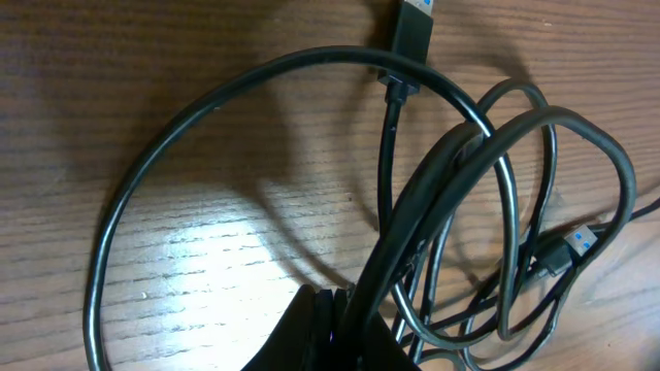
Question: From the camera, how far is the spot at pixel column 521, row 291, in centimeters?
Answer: About 19.5 centimeters

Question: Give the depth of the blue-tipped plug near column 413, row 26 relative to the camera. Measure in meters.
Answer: About 0.115 meters

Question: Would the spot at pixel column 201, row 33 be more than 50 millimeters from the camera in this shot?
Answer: Yes

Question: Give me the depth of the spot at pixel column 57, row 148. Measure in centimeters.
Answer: About 9.2 centimeters

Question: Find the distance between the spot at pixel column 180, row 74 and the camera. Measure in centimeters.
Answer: About 9.8 centimeters

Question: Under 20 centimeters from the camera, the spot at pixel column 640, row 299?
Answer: No

